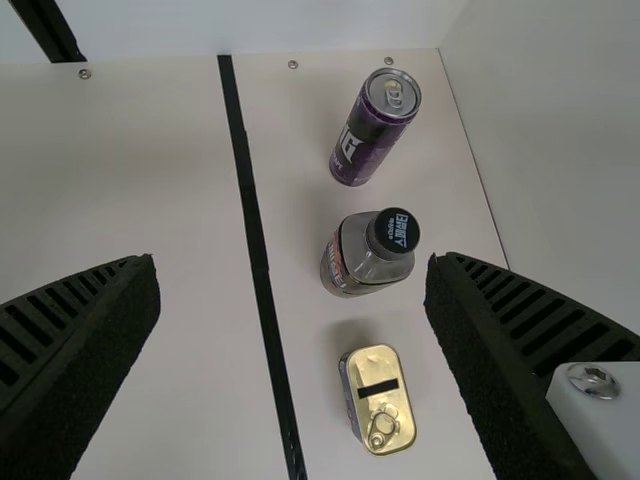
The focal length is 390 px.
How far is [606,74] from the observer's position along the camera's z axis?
1.159ft

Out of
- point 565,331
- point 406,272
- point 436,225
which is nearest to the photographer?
point 565,331

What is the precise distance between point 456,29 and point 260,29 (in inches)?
10.68

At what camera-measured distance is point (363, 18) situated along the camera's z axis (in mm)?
504

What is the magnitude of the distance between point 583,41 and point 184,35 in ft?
1.412

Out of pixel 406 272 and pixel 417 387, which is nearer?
pixel 406 272

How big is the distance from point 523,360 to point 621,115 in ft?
1.261

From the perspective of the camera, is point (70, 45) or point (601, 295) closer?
point (601, 295)

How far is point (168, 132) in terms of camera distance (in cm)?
46.8

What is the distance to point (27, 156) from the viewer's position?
1.409 ft

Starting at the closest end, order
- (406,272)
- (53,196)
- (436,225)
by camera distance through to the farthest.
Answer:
(406,272), (53,196), (436,225)

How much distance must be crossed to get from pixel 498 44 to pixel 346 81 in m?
0.193

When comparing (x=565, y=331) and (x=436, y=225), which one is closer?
(x=565, y=331)

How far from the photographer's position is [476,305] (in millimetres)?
84

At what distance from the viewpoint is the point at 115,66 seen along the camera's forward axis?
1.573ft

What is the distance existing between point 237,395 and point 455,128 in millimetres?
444

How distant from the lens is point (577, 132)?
38.8 cm

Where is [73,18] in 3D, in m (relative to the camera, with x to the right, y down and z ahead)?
(-0.265, -0.238, 0.417)

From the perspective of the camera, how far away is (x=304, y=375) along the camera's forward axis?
1.377 feet

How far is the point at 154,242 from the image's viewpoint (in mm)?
429

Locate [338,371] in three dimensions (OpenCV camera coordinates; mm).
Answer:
(19, 143, 427)

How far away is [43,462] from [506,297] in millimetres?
92

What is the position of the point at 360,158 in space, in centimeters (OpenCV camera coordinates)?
(4.3, -8.8, 42.6)
